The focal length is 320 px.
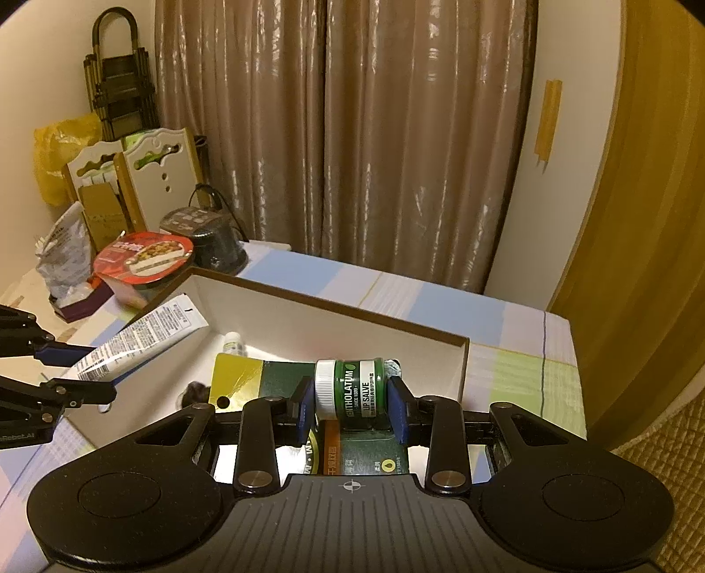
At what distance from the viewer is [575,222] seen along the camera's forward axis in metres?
0.460

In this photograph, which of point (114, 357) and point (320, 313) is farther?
point (320, 313)

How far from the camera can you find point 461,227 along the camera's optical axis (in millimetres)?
1334

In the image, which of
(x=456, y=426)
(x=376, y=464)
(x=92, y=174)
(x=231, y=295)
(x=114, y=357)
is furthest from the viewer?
(x=92, y=174)

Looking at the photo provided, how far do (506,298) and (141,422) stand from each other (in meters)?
0.991

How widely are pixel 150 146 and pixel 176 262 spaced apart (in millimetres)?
835

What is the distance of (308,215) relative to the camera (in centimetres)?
153.4

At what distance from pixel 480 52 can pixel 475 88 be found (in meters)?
0.152

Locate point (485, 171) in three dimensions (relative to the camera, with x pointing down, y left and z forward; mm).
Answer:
(-523, -521, 1141)

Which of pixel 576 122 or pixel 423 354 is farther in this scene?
pixel 576 122

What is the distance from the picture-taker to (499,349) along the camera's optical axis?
44.0cm

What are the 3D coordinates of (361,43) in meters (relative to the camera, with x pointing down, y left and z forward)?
(-1.048, -0.037, 1.014)

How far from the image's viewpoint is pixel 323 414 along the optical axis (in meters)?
0.137

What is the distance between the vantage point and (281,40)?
102.5 centimetres

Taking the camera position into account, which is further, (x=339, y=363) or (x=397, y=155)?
(x=397, y=155)

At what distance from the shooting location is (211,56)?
1150 millimetres

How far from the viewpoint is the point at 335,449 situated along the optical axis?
13.8 centimetres

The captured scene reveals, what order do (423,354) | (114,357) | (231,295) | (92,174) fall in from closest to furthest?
(114,357) → (423,354) → (231,295) → (92,174)

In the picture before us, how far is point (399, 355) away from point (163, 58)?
2002 millimetres

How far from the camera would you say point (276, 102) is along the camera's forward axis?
1.231m

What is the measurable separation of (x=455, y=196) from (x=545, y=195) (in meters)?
0.635

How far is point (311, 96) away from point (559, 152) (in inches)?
39.51

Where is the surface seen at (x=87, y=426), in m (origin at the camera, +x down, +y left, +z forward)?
(0.126, 0.276, 0.242)
